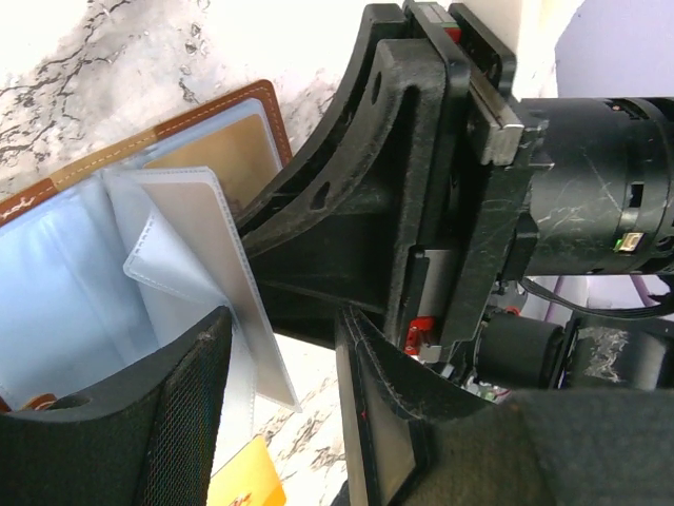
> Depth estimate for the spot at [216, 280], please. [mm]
around 142 millimeters
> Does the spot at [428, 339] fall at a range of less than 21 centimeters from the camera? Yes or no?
yes
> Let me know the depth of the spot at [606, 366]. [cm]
around 31.2 centimeters
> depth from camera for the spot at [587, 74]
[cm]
around 48.8 centimeters
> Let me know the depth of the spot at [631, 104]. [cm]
around 14.0 centimeters
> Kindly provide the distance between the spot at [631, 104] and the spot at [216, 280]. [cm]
around 13.5 centimeters
